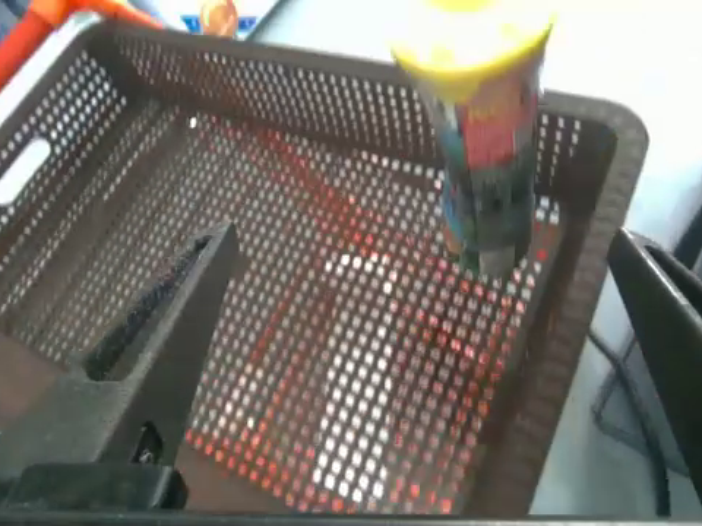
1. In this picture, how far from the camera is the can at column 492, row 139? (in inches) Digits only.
8
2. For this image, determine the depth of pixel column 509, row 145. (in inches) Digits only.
8
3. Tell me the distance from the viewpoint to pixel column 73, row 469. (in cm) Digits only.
7
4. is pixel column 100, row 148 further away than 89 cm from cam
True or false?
false
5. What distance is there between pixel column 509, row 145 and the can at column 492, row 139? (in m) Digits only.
0.01
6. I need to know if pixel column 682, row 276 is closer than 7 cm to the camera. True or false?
false
